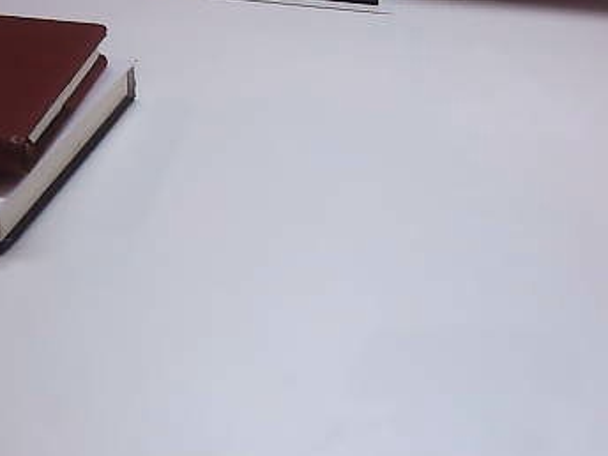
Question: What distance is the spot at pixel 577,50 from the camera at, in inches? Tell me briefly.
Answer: The spot at pixel 577,50 appears at a camera distance of 24.7 inches.

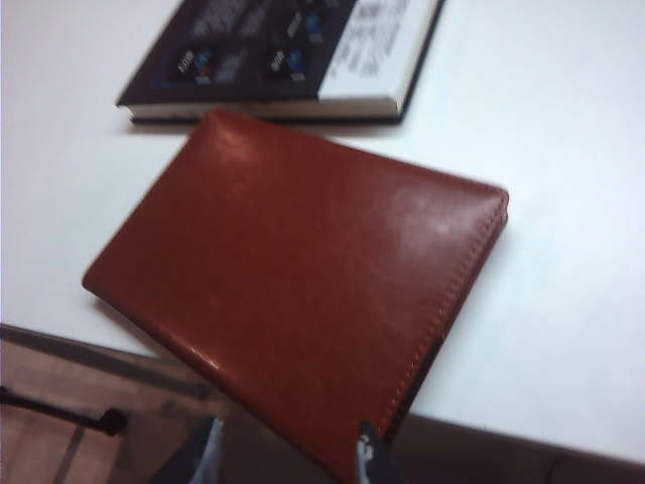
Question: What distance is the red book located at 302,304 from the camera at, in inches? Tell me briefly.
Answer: The red book located at 302,304 appears at a camera distance of 8.8 inches.

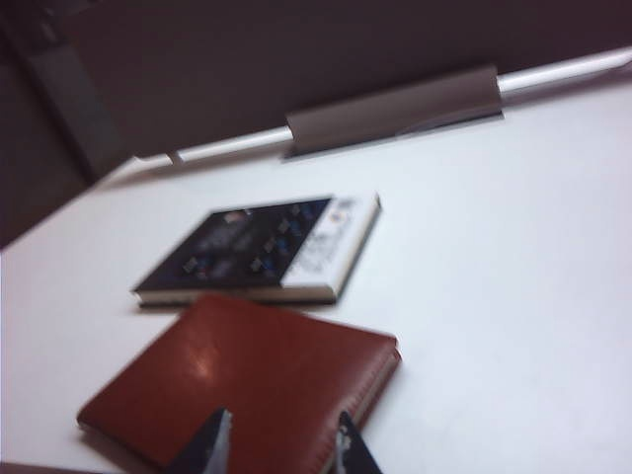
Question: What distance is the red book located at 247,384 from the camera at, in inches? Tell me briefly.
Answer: The red book located at 247,384 appears at a camera distance of 12.7 inches.

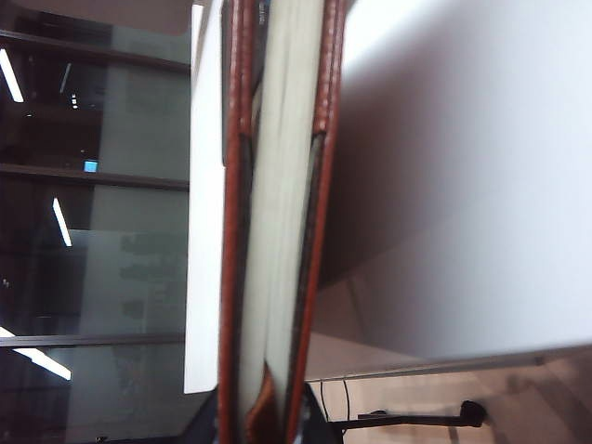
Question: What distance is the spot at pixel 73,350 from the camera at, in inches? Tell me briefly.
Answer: The spot at pixel 73,350 appears at a camera distance of 99.8 inches.

